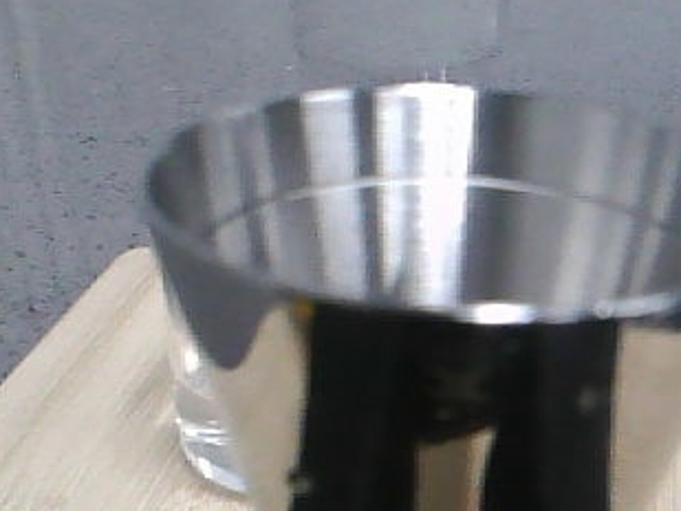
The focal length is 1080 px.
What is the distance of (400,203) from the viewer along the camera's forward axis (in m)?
0.10

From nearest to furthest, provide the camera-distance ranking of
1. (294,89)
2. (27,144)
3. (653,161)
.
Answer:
1. (653,161)
2. (27,144)
3. (294,89)

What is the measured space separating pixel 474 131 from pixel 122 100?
0.42 m

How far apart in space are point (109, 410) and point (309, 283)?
18.2 centimetres

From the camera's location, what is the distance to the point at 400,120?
103mm

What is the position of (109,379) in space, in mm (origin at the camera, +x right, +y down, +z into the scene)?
(-58, 32, 283)

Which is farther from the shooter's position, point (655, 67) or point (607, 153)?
point (655, 67)

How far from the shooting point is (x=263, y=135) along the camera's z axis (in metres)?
0.10

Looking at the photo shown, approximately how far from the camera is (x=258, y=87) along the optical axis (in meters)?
0.51

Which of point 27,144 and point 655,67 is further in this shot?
point 655,67

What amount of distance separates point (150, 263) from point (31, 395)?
0.07 meters

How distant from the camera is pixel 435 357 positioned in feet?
0.20

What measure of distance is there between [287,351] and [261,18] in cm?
55.5

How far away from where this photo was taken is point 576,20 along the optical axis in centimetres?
59.2

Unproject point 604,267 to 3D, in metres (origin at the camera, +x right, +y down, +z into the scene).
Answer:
(0.025, 0.001, 0.100)

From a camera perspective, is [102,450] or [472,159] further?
[102,450]

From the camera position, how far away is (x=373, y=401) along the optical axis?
0.07m

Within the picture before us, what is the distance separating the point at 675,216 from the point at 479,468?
0.04 m

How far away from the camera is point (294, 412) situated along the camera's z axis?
6.9 cm

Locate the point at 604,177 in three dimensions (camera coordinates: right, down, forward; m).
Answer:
(0.024, -0.007, 0.099)

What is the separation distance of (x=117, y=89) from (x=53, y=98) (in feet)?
0.09

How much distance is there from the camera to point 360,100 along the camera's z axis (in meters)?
0.10

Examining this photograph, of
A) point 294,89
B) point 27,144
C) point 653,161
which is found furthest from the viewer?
point 294,89
